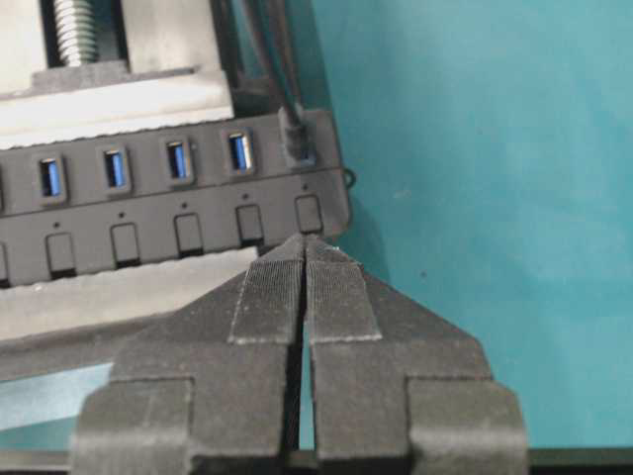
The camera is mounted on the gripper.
> Find the depth of the USB at (295, 134). Give it in centimetres. Roughly is fine.
Approx. 19 cm.
> how far is it the USB at (295, 134) to the spot at pixel (421, 206)
Give it in centimetres. Roughly is fine.
Approx. 11 cm.
> Camera distance of the spot at pixel (421, 206) (centimetres)? Roughly is fine.
Approx. 28 cm.
> Camera-to-spot at pixel (397, 170) range (centimetres)? Roughly is fine.
Approx. 28 cm.
> What's the camera's distance to the spot at pixel (295, 177) (centimetres)? Roughly is fine.
Approx. 22 cm.
> Roughly how far is the spot at pixel (397, 170) from the spot at pixel (628, 391) in the actual scene (centimetres)? Roughly is fine.
Approx. 14 cm.
